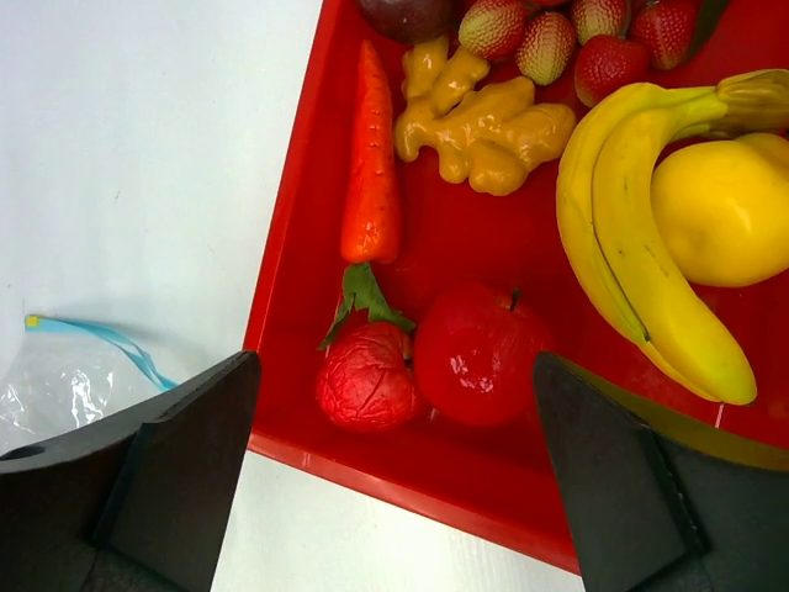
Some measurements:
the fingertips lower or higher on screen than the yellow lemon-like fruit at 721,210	Lower.
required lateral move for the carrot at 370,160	Left.
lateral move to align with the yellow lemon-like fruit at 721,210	Right: 15.0 cm.
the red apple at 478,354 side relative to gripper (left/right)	Right.
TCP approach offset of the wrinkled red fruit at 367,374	6.5 cm.
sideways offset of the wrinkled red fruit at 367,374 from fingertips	Left: 1.6 cm.
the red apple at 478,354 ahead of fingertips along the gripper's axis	6.3 cm.
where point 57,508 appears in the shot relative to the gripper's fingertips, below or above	Below.
